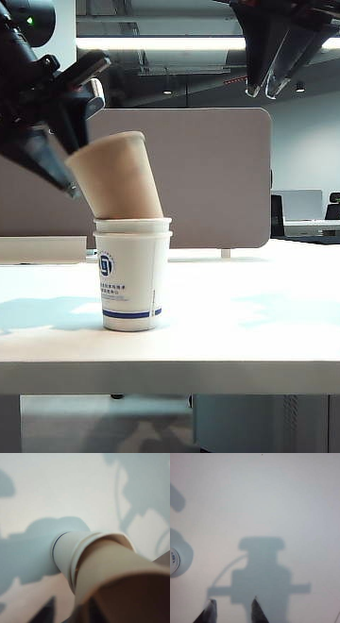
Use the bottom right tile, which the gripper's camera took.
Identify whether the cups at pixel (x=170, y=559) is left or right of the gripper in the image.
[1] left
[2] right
1
